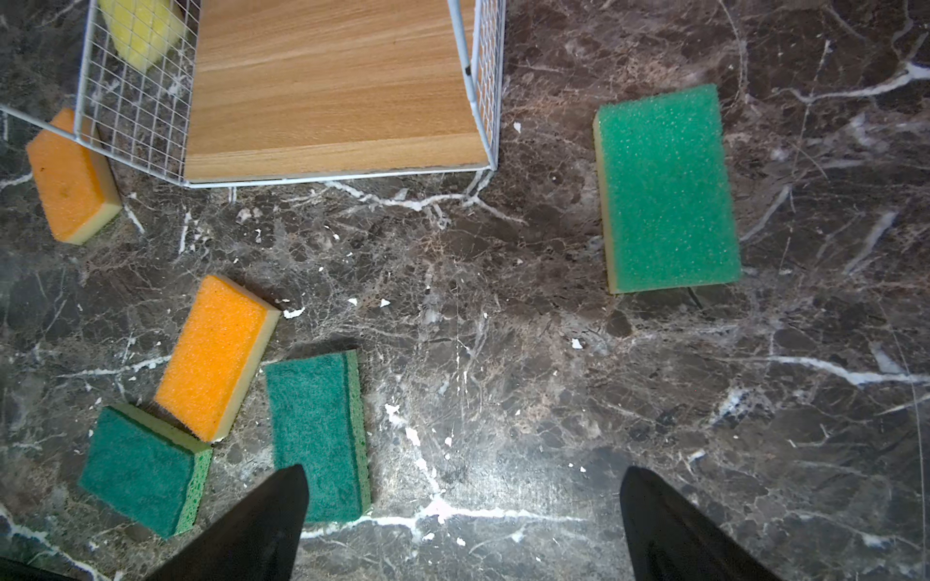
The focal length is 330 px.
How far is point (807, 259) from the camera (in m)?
0.203
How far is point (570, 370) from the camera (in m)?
0.231
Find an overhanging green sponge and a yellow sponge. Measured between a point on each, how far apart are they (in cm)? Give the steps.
Overhanging green sponge: at (315, 392), depth ~ 25.2 cm
Yellow sponge: at (230, 323), depth ~ 27.6 cm
Difference across the image ~ 9.5 cm
Depth difference = 27.6 - 25.2 = 2.4 cm
Straight-line distance = sqrt(difference across the image**2 + depth difference**2) = sqrt(9.5**2 + 2.4**2) = 9.8 cm
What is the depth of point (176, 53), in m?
0.340
